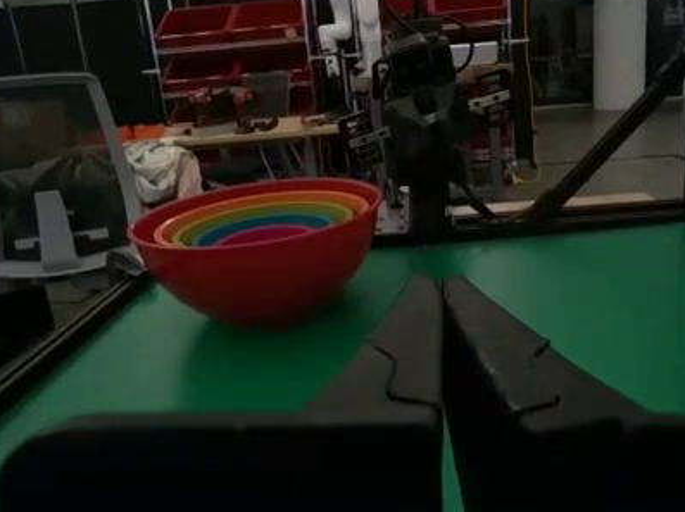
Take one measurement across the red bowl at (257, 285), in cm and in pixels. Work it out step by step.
Real size ≈ 21.1 cm
Edge pixels: (145, 263), (369, 245)
Size in the image = √((369 − 145)² + (263 − 245)²) = 225 px
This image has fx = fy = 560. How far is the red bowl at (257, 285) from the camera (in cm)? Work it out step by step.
Depth = focal length × real size ÷ size in the image = 560 × 21.1 ÷ 225 = 52.5 cm
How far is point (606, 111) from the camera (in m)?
5.530
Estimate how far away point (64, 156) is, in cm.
185.2
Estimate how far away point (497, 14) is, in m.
3.833
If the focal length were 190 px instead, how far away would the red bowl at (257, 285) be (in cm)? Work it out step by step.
Depth = focal length × real size ÷ size in the image = 190 × 21.1 ÷ 225 = 17.8 cm
